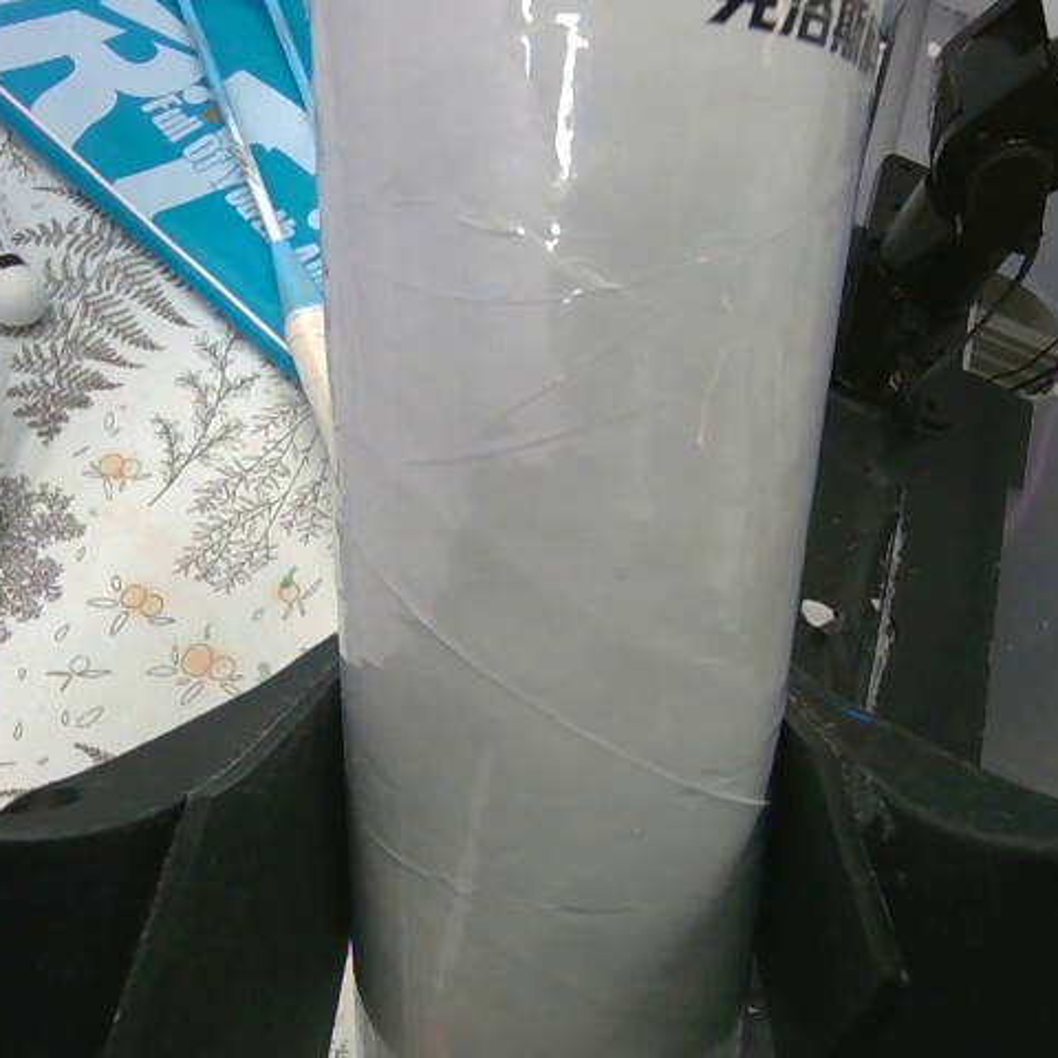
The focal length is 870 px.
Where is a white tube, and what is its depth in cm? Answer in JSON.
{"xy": [589, 197], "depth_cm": 7.5}
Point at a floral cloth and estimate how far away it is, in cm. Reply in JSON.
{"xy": [153, 574], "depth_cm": 34.1}
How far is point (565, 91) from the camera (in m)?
0.073
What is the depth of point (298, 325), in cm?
36.4
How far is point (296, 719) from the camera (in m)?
0.098
